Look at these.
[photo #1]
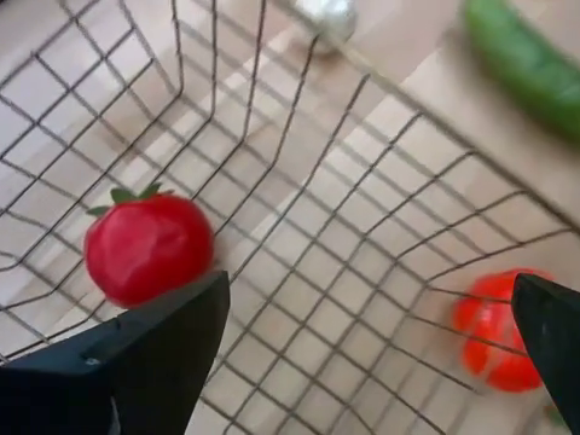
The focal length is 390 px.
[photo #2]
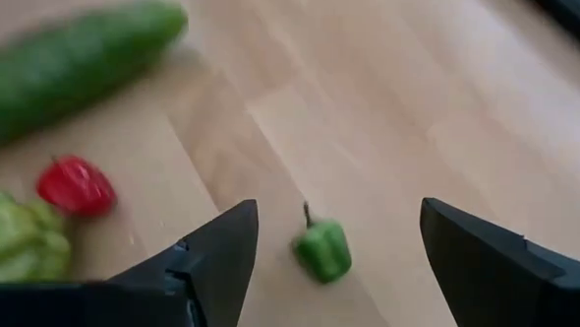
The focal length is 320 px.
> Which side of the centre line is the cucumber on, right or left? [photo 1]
right
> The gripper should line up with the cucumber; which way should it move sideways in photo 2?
left
